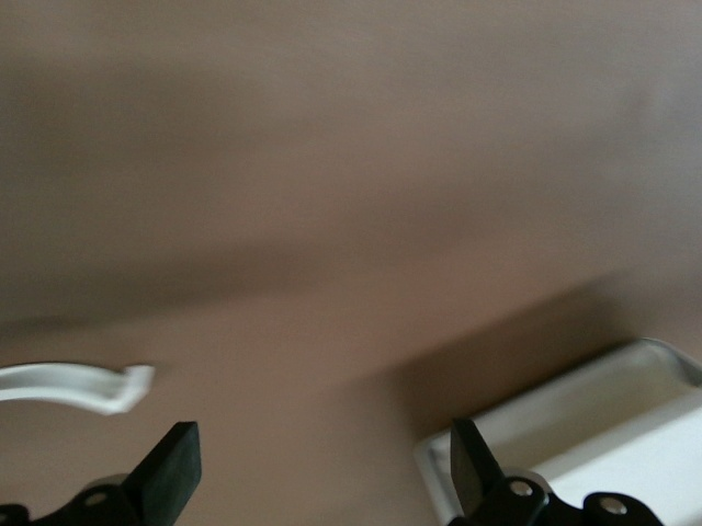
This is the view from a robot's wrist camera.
The Euclidean distance from the surface at (335,190) to the surface at (475,313) measures 0.171 m.
Relative to the camera, the surface at (341,284) sits at a depth of 0.317 m.
The depth offset of the surface at (475,313) relative to the surface at (527,159) is 0.051 m.
Out of the surface at (659,141) and the surface at (335,190), the one further from the camera is the surface at (659,141).
Going straight from the surface at (70,311) to the surface at (125,44) covers 0.164 m.
Relative to the camera, the surface at (70,311) sits at a depth of 0.267 m.
The surface at (125,44) has a depth from the camera of 0.217 m.
From the surface at (659,141) to the surface at (341,284) it is 0.286 m.
